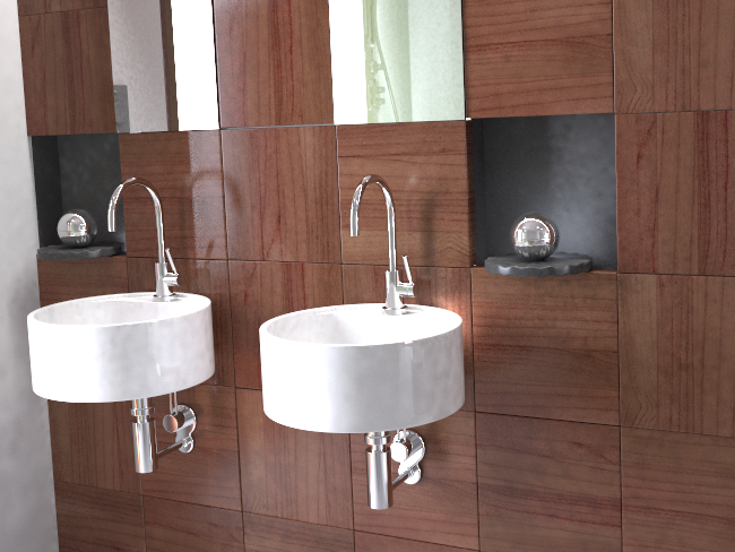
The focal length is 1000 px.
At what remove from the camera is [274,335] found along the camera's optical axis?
2.12m

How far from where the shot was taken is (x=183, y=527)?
8.68 ft

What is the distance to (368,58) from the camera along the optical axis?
7.17 ft

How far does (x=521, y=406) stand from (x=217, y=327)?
79cm

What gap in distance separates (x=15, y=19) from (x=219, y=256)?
87 centimetres

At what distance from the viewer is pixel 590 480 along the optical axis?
2113 millimetres

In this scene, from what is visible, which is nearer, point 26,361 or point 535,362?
point 535,362

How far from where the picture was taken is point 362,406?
1.88 metres

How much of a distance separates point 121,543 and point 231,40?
1.38m

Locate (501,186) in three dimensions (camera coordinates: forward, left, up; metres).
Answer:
(2.22, -0.30, 0.20)

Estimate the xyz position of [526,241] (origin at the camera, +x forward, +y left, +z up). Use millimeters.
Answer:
(2028, -322, 70)

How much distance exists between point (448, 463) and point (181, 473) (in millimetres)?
754

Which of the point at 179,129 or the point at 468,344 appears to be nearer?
the point at 468,344

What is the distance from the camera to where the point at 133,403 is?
7.94 feet

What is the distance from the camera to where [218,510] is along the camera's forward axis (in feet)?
8.48

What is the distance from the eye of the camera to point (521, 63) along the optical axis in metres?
2.03

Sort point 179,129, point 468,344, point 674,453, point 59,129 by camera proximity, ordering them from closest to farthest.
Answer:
point 674,453 < point 468,344 < point 179,129 < point 59,129

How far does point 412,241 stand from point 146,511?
1088 mm

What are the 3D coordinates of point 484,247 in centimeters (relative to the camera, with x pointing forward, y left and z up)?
(225, -26, 7)

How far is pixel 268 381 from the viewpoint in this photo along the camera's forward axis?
199 cm

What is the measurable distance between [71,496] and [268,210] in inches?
41.4

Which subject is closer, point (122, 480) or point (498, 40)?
point (498, 40)

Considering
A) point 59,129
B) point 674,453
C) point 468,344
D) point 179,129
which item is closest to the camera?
point 674,453
